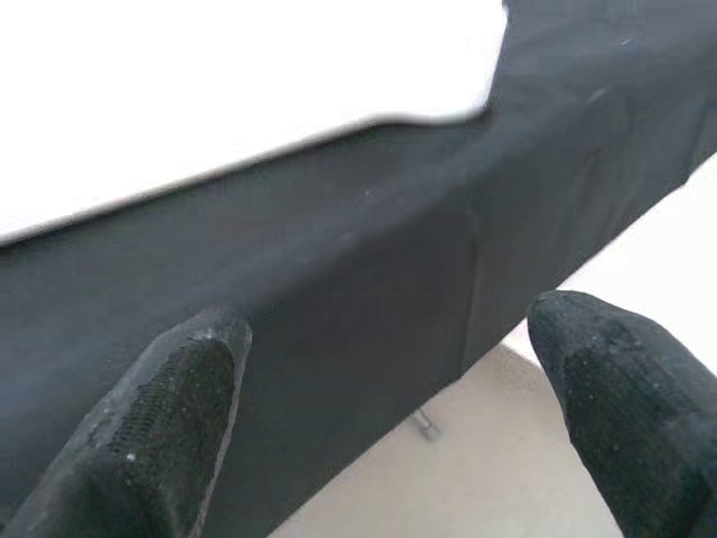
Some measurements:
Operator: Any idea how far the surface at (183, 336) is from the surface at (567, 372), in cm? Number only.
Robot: 6.9
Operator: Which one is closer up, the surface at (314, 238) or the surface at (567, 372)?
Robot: surface at (567, 372)
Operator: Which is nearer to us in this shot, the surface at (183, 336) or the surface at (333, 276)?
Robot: surface at (183, 336)
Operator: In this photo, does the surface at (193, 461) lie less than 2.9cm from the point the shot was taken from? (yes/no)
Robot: No.
